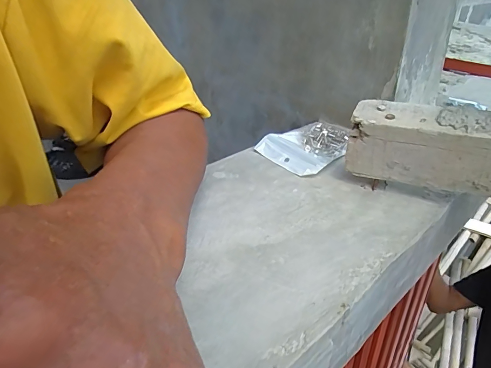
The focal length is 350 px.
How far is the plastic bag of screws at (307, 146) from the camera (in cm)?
37.9
